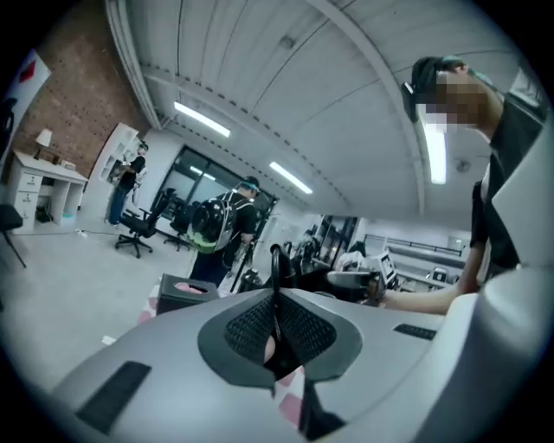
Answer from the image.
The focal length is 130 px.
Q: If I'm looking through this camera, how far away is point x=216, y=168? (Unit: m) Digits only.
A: 3.73
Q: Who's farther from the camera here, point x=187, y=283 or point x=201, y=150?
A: point x=201, y=150
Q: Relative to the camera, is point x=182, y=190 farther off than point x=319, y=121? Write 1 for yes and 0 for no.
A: 1
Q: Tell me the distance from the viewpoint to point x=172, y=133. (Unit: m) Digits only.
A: 2.75
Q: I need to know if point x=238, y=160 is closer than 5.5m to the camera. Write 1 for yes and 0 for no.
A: 1
